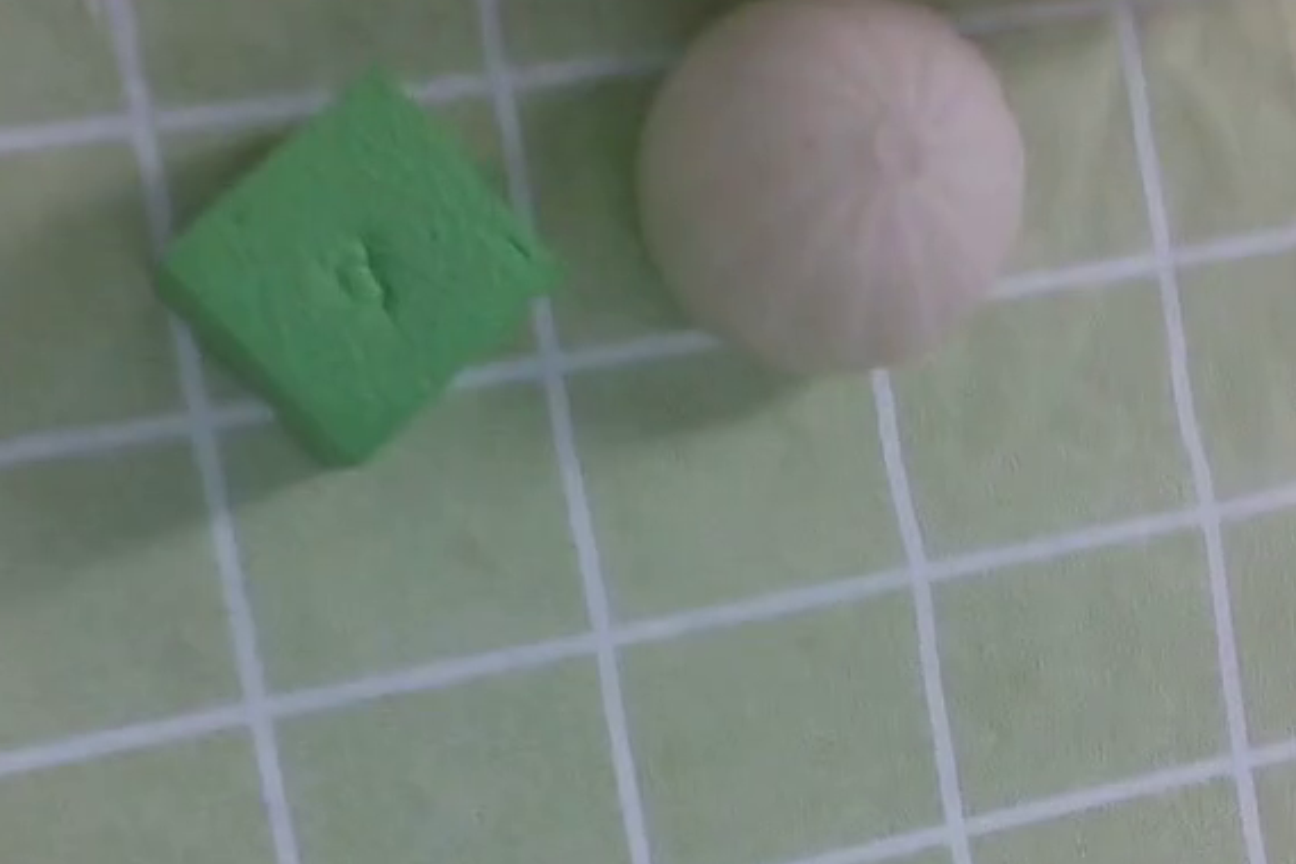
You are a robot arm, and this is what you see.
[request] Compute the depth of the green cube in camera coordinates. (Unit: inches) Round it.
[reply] It's about 10 inches away.
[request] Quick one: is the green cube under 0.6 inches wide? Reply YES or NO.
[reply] NO
